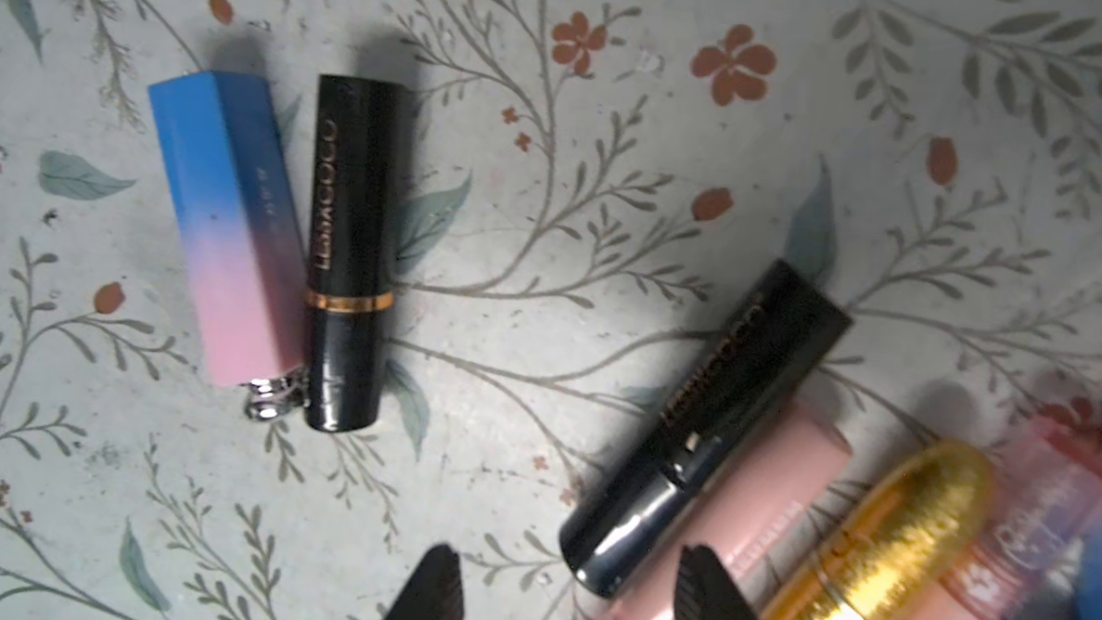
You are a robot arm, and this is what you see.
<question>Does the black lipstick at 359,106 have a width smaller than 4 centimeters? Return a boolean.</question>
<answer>True</answer>
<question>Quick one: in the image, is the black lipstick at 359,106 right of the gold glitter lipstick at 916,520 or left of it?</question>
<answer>Left</answer>
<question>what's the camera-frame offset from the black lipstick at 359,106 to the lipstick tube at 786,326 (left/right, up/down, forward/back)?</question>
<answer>Right by 9.0 centimeters, down by 4.3 centimeters, back by 0.8 centimeters</answer>
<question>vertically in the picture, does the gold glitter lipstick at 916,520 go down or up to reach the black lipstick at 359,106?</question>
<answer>Up</answer>
